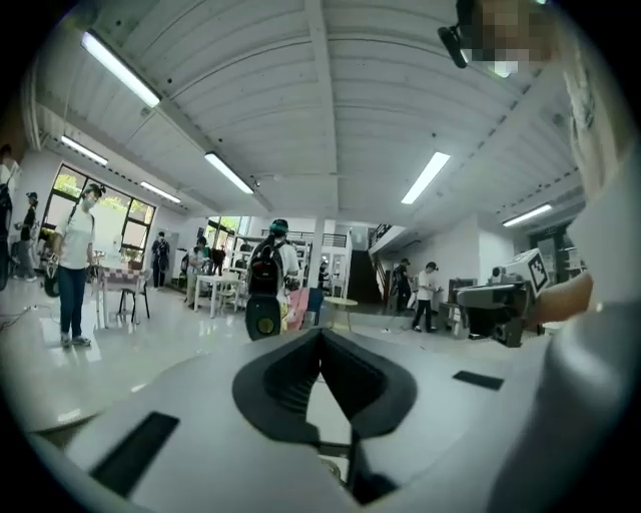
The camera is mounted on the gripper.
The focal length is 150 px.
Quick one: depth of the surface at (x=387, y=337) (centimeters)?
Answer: 272.8 cm
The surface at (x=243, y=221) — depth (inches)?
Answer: 208.8 in
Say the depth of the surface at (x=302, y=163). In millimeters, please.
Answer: 2372 mm
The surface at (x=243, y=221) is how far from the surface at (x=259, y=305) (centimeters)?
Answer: 497.8 cm
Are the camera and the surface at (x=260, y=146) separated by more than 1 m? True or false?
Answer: True
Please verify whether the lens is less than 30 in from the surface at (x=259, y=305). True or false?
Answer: False
